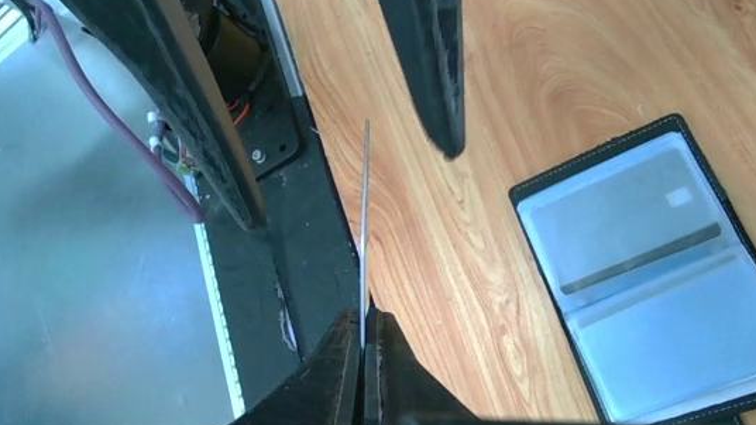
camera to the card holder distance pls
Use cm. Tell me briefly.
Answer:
Somewhere near 30.9 cm.
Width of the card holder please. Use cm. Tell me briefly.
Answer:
10.2 cm or so.
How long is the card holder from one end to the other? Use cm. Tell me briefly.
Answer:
Somewhere around 15.6 cm.
